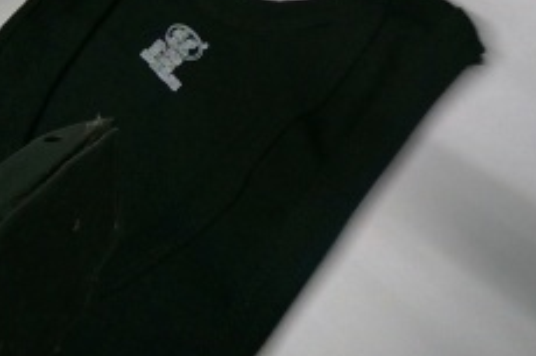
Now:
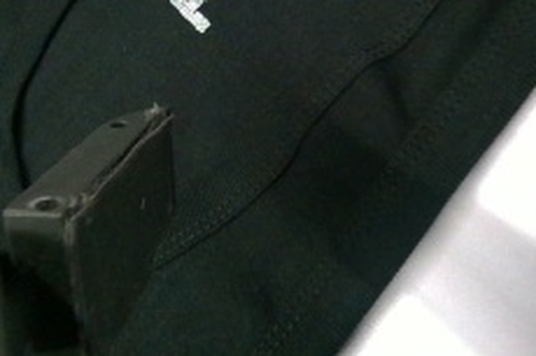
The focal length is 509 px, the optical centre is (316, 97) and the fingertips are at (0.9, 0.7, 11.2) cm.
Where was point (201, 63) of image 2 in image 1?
[174, 115]
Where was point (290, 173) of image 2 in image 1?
[240, 198]
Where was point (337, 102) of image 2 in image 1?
[275, 145]
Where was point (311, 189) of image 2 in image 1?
[256, 209]
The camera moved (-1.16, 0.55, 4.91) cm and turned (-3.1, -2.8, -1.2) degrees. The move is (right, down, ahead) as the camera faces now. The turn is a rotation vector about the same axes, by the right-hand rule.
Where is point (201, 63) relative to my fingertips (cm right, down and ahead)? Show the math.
Same point in image 1: (174, 115)
Lens distortion: small
Corrected for the turn = (174, 115) rotated by (3.1, 2.8, 1.2) degrees = (200, 85)
Disparity in y = 85 - 63 = 22 px
Pixels from centre = 85 - 97 = -12 px
Depth = (focal length * move down - pixels from centre * move ahead) / disparity = (509 * 0.55 - (-12) * 4.91) / 22 = (279.95 - (-58.92)) / 22 = 338.87 / 22 = 15.4 cm
Right of the camera = (x - centre x) * depth / focal length = (201 - 316) * 15.4 / 509 = -3.5 cm
Down from the camera = (y - centre y) * depth / focal length = (63 - 97) * 15.4 / 509 = -1.0 cm
Offset = (right, down, depth) - fingertips = (-3.5, -1.0, 15.4) - (0.9, 0.7, 11.2) = (-4.4, -1.7, 4.2) cm
Would closing now pinch that exact spot? no
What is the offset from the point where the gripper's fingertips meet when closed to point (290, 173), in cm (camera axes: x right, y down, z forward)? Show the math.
Same point in image 1: (240, 198)
Lens distortion: small
Corrected for the turn = (240, 198) rotated by (3.1, 2.8, 1.2) degrees = (264, 168)
Disparity in x = 264 - 290 = -26 px
Pixels from centre = 264 - 316 = -52 px
Depth = (focal length * move right - pixels from centre * move ahead) / disparity = (509 * (-1.16) - (-52) * 4.91) / (-26) = (-590.44 - (-255.32)) / (-26) = -335.12 / (-26) = 12.9 cm
Right of the camera = (x - centre x) * depth / focal length = (290 - 316) * 12.9 / 509 = -0.7 cm
Down from the camera = (y - centre y) * depth / focal length = (173 - 97) * 12.9 / 509 = 1.9 cm
Offset = (right, down, depth) - fingertips = (-0.7, 1.9, 12.9) - (0.9, 0.7, 11.2) = (-1.6, 1.2, 1.7) cm
Would closing now pinch that exact spot? maybe
